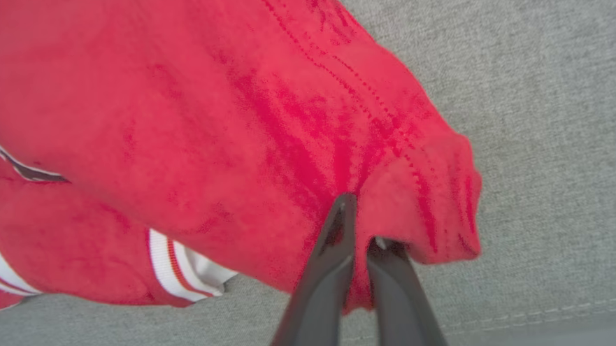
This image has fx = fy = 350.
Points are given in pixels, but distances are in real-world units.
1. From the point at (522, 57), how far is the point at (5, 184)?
Approx. 24.2 centimetres.
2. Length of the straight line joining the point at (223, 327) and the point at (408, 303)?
Approx. 12.8 centimetres.
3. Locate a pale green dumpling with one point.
Not in frame.
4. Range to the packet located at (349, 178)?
Not found.
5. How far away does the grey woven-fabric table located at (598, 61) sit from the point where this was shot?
Approx. 11.6 centimetres.
